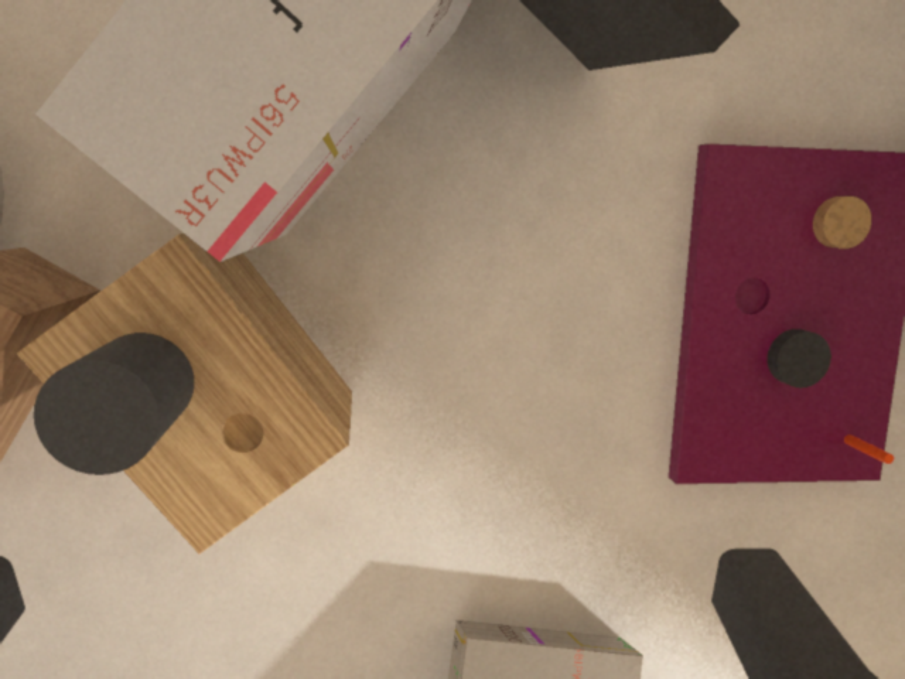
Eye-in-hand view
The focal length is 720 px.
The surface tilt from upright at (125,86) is 90 deg.
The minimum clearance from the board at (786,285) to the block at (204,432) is 5.4 in.
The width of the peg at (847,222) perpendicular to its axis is 0.8 in.
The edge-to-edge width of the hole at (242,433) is 0.5 in.
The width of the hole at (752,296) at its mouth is 0.6 in.
